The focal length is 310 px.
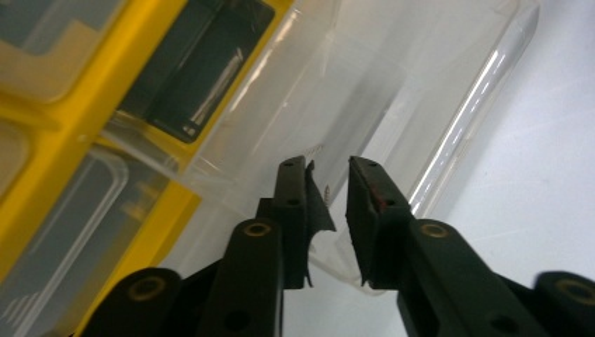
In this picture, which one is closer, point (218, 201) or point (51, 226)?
point (51, 226)

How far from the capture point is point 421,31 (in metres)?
0.210

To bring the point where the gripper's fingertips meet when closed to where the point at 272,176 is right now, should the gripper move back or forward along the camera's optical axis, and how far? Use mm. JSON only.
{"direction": "forward", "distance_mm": 90}

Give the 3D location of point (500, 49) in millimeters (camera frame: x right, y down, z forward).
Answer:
(139, -82, 208)

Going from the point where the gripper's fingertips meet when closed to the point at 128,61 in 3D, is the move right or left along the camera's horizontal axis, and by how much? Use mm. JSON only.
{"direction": "left", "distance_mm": 61}

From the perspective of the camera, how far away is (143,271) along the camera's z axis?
6.2 cm

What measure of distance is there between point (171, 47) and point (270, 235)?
0.161 metres

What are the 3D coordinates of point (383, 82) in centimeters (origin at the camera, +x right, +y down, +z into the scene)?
(5.9, -5.9, 20.7)

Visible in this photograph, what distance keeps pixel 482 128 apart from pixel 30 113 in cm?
23.0

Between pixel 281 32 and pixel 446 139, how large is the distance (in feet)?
0.422

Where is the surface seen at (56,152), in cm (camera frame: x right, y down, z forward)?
(-6.9, -0.5, 8.7)

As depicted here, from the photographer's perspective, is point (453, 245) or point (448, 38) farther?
point (448, 38)

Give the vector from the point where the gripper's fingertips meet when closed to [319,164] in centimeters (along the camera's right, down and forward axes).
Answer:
(0.5, -1.0, 9.0)

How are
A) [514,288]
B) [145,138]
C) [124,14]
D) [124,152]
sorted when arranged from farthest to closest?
[145,138] > [124,152] > [124,14] > [514,288]

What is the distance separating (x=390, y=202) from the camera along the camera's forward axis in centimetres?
8.0

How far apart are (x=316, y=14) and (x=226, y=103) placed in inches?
3.40

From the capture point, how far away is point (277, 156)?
0.205m

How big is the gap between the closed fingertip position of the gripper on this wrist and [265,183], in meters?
0.095

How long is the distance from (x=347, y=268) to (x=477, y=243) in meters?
0.086

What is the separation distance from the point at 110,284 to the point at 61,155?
0.118m

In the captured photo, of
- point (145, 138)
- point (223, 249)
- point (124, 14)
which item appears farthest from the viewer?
point (223, 249)

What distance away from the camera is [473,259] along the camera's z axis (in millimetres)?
62

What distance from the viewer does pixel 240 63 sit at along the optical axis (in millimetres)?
186

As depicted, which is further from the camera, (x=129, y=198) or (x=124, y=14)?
(x=129, y=198)

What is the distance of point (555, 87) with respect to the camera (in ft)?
0.668

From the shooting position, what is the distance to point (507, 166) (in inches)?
7.87

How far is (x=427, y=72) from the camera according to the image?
0.207 meters
